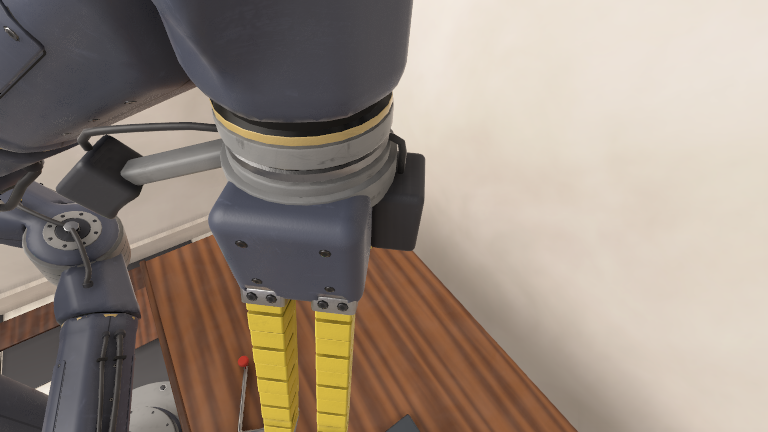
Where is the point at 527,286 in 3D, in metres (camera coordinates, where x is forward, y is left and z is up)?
(0.995, -0.419, -0.206)

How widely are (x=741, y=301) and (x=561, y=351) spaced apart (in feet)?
1.601

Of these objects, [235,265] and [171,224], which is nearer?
[235,265]

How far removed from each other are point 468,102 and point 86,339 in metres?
0.884

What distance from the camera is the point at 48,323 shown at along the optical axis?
1.500 meters

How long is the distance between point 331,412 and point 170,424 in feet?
4.417

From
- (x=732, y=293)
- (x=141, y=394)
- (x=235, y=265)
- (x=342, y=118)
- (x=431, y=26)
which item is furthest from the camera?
(x=141, y=394)

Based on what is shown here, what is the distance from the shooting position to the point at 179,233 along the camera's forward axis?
5.889 ft

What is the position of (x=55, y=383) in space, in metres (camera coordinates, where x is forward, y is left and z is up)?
(0.384, 0.371, -0.189)

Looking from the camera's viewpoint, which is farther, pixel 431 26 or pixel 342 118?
pixel 431 26

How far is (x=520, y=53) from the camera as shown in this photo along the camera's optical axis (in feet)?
2.381

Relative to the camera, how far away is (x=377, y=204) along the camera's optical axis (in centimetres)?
13.8

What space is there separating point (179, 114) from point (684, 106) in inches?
65.27

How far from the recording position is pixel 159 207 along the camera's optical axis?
1673 millimetres

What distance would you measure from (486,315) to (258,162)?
1.259 metres

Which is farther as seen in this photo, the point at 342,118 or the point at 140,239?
the point at 140,239

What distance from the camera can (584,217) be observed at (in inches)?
29.67

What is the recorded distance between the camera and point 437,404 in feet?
2.138

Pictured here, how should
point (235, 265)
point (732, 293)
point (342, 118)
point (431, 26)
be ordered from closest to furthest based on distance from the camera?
point (342, 118) → point (235, 265) → point (732, 293) → point (431, 26)

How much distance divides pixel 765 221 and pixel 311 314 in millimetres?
806

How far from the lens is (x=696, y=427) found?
730 mm

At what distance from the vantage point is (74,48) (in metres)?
0.100

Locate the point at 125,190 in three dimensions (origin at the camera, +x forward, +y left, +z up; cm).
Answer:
(14.3, 10.8, 1.1)
